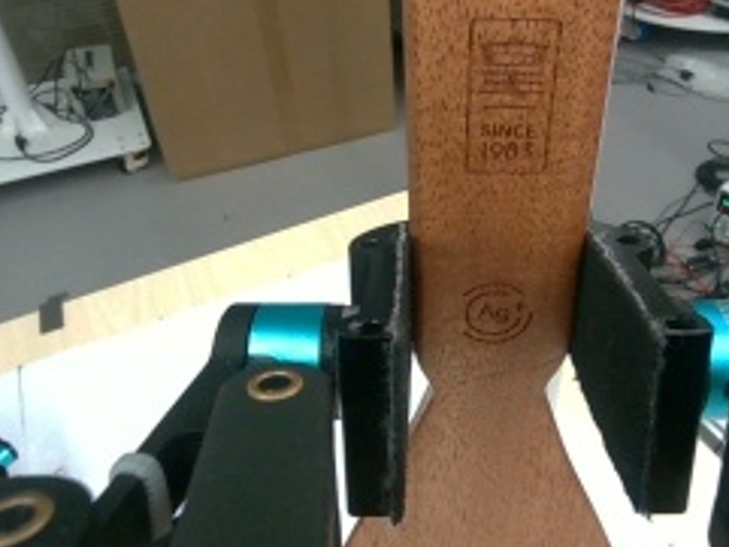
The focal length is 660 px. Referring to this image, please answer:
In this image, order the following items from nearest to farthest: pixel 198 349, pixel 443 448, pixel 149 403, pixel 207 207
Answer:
pixel 443 448 → pixel 149 403 → pixel 198 349 → pixel 207 207

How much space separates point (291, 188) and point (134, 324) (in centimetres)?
131.8

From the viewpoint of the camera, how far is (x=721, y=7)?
237.1 centimetres

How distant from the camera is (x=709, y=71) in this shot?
7.660 ft

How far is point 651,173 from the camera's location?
1892 millimetres

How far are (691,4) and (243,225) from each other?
76.94 inches

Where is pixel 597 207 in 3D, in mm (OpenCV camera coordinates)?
(658, -188, 1796)

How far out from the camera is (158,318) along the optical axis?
658mm

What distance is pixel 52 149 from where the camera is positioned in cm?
201.8

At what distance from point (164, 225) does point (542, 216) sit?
1856 mm

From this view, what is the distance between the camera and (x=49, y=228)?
1.870m

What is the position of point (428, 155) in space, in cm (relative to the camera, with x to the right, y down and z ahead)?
(0.8, -1.5, 8.5)

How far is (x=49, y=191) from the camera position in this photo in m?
2.010

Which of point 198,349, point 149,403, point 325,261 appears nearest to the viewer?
point 149,403

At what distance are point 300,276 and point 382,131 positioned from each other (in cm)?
156.0

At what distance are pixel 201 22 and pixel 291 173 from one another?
486 millimetres

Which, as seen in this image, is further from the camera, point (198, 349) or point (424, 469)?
point (198, 349)

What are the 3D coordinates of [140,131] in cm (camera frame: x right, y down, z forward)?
(-67.3, -43.4, 205.3)

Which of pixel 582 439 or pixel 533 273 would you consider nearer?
pixel 533 273

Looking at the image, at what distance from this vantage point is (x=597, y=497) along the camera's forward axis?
17.83 inches

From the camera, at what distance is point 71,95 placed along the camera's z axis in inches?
85.38

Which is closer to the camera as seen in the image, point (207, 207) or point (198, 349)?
point (198, 349)

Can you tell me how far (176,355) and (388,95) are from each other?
5.342ft
